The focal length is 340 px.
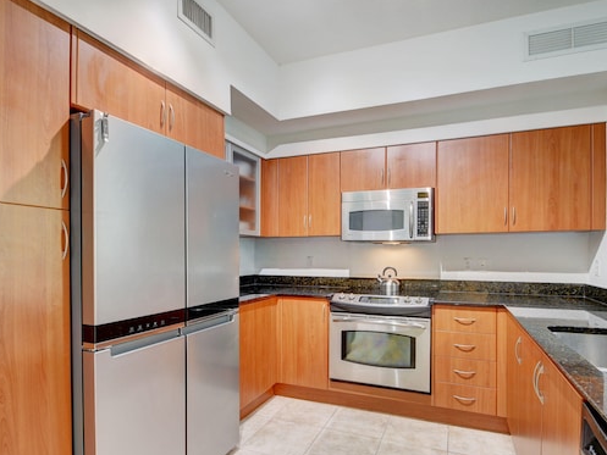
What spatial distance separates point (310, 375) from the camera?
9.04ft

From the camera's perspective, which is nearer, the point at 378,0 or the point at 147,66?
the point at 147,66

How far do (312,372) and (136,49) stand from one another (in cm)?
246

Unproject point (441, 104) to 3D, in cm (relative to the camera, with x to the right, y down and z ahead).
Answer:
(109, -96, 256)

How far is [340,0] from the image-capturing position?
2142mm

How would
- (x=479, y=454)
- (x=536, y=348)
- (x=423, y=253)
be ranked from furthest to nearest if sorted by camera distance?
(x=423, y=253) > (x=479, y=454) > (x=536, y=348)

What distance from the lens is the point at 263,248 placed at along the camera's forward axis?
12.0 feet

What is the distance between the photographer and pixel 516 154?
244 centimetres

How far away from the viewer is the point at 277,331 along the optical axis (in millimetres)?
2882

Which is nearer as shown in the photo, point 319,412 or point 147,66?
point 147,66

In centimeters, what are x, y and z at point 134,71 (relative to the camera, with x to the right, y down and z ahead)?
(-81, -76, 175)

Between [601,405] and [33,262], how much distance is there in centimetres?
181

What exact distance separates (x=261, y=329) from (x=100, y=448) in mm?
1407

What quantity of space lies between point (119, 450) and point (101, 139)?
4.10 ft

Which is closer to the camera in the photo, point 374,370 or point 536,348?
point 536,348

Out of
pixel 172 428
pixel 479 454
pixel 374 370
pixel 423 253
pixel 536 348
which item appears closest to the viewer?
pixel 536 348

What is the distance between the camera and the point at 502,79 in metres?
2.21

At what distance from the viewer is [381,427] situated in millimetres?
2342

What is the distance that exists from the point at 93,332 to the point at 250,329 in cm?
131

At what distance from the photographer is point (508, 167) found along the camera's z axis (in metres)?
2.45

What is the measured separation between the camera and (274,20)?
2377mm

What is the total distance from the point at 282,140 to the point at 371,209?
1.19m

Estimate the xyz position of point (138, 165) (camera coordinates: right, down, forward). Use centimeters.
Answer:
(-71, -27, 154)
